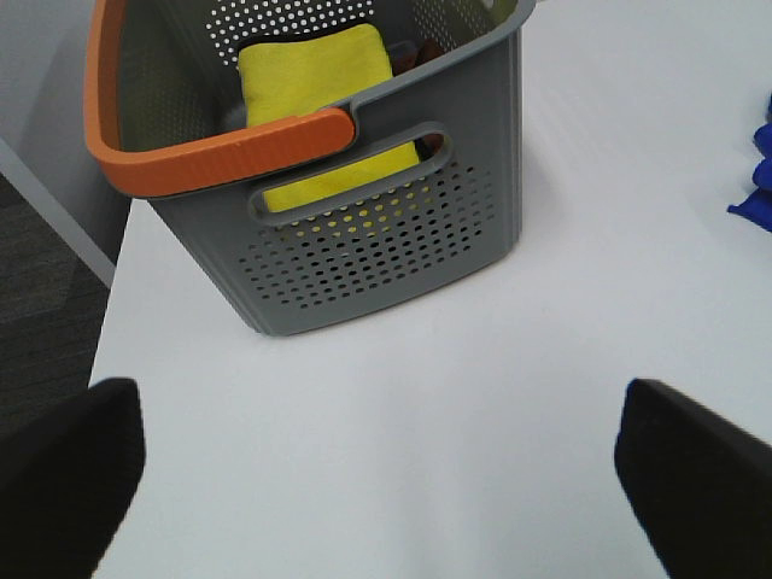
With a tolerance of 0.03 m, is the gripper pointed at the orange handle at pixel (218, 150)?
no

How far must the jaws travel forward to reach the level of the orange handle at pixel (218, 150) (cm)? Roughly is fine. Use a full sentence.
Projected onto the approach axis, the distance from the fingertips to the orange handle at pixel (218, 150) comes to 19 cm.

